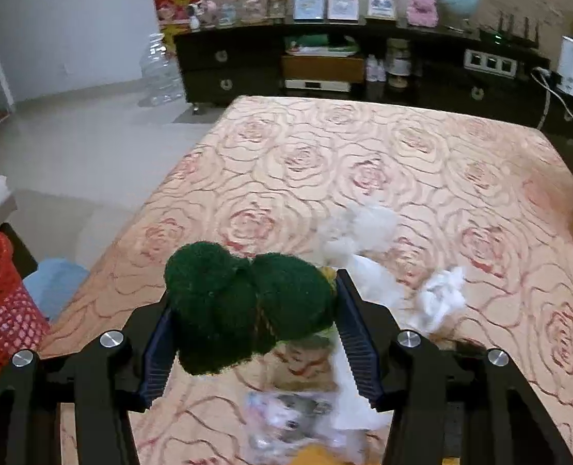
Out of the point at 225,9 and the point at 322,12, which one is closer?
the point at 322,12

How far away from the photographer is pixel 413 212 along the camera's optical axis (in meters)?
0.342

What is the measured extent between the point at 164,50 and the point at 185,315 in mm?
1947

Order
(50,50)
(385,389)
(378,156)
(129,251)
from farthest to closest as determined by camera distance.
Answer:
(50,50), (378,156), (129,251), (385,389)

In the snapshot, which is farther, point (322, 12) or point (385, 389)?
point (322, 12)

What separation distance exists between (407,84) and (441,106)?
28.1 cm

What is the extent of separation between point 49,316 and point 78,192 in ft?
3.140

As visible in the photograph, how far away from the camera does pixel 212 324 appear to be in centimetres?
9.3

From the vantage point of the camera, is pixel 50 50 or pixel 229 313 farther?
pixel 50 50

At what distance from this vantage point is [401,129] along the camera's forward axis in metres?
0.483

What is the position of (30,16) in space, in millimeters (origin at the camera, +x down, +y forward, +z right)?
(-1842, 1589, -2217)

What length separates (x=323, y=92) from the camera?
1.313m

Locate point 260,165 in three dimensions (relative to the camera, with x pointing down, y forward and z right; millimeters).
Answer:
(-91, 426, -34)

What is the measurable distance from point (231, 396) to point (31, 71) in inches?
134.81

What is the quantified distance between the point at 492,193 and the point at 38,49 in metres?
3.277

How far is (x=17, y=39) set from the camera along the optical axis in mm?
1775

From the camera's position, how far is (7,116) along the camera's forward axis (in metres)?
2.357

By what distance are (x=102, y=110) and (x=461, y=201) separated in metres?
2.230

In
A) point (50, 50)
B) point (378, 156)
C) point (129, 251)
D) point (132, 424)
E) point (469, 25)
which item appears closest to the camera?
point (132, 424)

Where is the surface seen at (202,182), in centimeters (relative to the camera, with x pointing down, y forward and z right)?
(-6.6, 40.6, -11.1)

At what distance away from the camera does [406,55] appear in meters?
1.188

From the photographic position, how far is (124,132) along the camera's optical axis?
1493 mm

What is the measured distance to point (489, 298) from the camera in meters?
0.253
